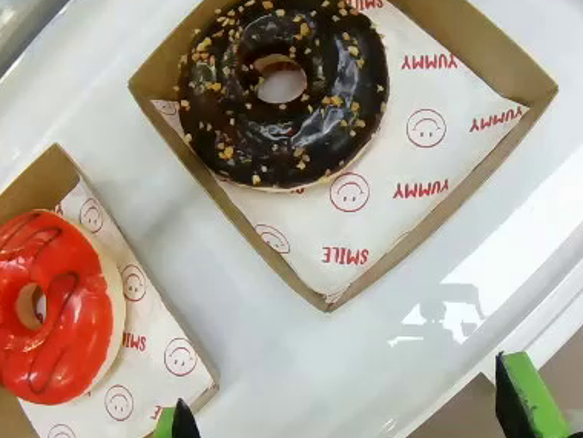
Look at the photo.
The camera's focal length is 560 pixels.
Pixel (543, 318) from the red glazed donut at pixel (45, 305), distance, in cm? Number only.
22.3
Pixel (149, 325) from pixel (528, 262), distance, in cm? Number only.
17.4
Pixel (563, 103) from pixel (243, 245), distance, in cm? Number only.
16.1
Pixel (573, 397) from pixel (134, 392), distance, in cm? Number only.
20.4
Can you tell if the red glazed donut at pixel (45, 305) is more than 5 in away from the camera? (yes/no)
Yes.
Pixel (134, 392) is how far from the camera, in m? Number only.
0.252
